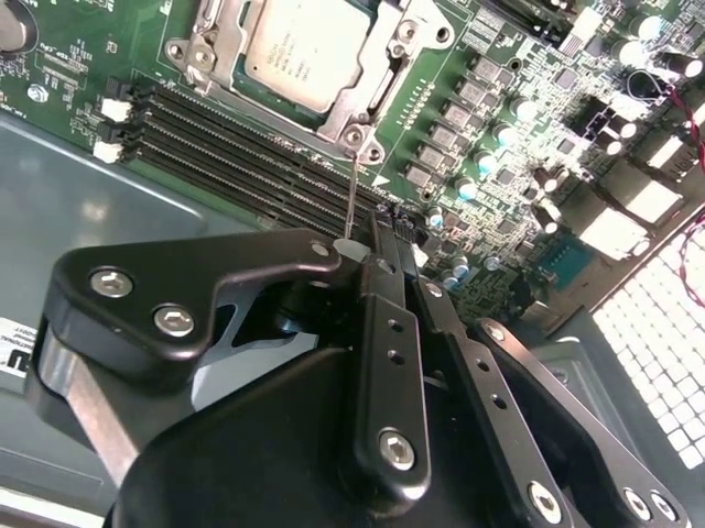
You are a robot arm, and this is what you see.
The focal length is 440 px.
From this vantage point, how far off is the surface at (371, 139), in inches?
7.6 inches
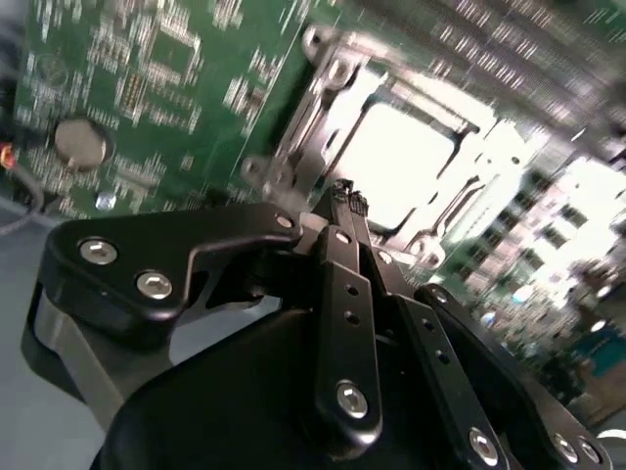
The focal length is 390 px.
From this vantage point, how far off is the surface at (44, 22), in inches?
5.5 inches
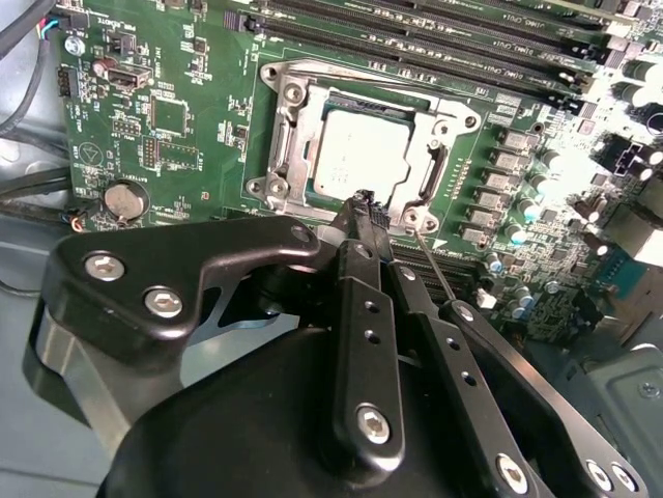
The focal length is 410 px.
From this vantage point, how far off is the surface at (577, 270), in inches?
9.0 inches
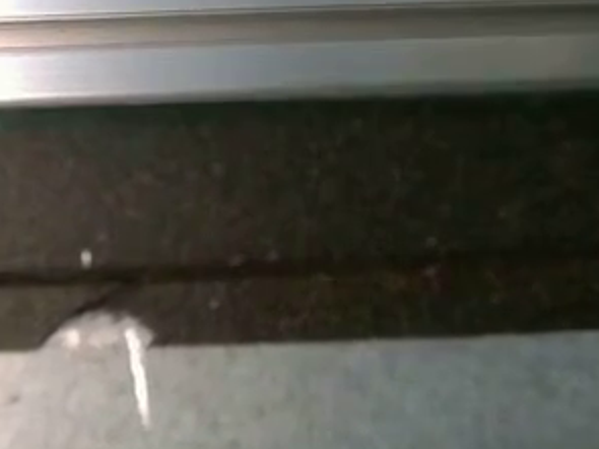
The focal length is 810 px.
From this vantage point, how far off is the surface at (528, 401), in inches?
1.6 inches
